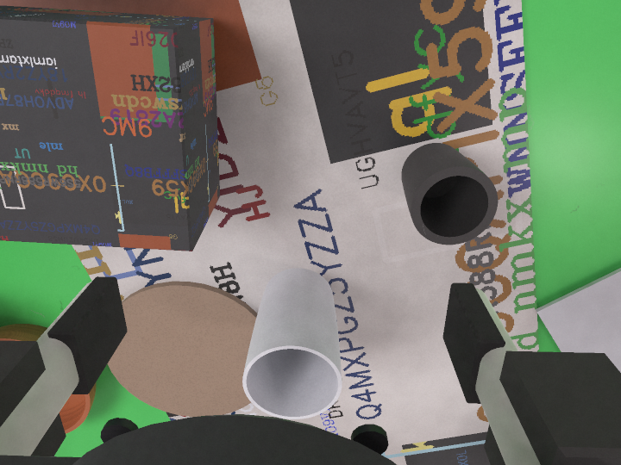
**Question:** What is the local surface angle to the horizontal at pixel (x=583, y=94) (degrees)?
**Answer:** 0°

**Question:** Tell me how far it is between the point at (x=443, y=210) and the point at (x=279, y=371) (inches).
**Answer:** 4 inches

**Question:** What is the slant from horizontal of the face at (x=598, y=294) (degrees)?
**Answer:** 0°

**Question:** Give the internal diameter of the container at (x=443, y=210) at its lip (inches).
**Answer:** 1 inch

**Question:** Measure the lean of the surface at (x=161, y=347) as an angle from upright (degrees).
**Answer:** 90°

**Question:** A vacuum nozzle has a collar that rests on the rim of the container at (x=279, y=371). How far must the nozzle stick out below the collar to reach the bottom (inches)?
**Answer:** 2 inches

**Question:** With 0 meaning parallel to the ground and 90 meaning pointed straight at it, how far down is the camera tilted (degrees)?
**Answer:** 63°

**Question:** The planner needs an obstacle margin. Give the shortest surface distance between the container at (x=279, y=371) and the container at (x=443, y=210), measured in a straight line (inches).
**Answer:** 2 inches

